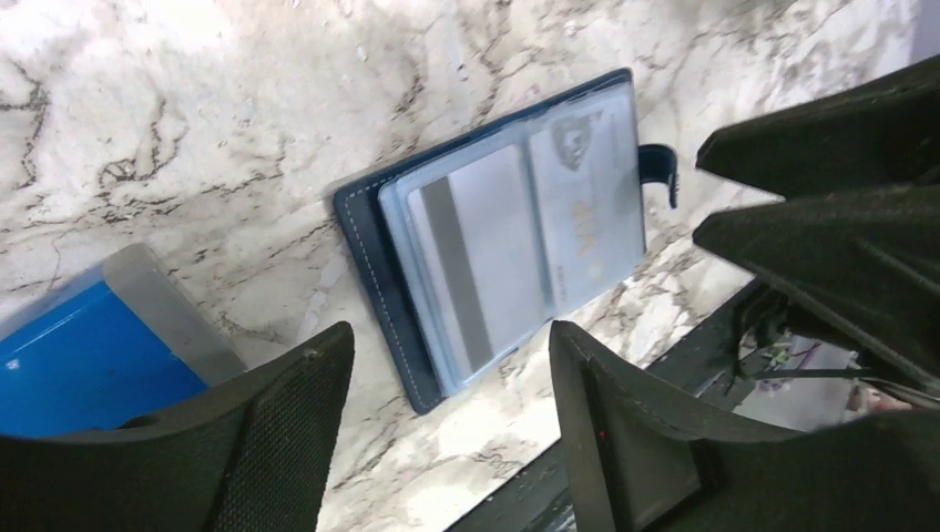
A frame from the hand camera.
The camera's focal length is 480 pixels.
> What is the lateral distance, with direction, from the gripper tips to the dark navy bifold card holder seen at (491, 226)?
It comes to 0.6 inches to the right.
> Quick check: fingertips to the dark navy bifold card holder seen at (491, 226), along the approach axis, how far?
2.2 inches or so.
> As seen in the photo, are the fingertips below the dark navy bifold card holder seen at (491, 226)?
Yes.
